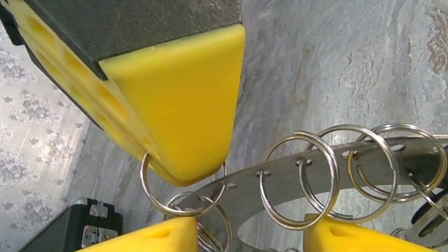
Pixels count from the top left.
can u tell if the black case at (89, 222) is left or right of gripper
left
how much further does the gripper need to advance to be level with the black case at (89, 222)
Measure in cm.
~22.6 centimetres
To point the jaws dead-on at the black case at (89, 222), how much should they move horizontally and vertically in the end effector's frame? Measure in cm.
left: 18.0 centimetres, then down: 22.0 centimetres
